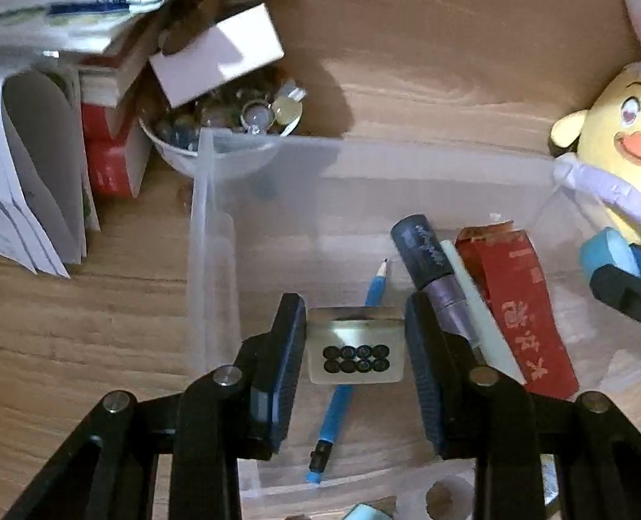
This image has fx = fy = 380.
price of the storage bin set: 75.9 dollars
The spot at [156, 362] is less than 240 millimetres from camera, true? (Y/N)
Answer:
Y
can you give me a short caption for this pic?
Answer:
robot gripper over a clear bin
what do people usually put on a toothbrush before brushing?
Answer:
toothpaste
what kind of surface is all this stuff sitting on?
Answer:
It's on a light brown surface with a wood grain look.
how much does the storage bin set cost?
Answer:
The storage bin set costs 75.9 dollars.
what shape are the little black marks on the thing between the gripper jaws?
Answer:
round dots
Determine whether the spot near [356, 352] or the spot at [240, 432] is closer to the camera.
Answer:
the spot at [240, 432]
From the camera's point of view, which is nearer: the spot at [197, 268] or the spot at [165, 354]?
Answer:
the spot at [197, 268]
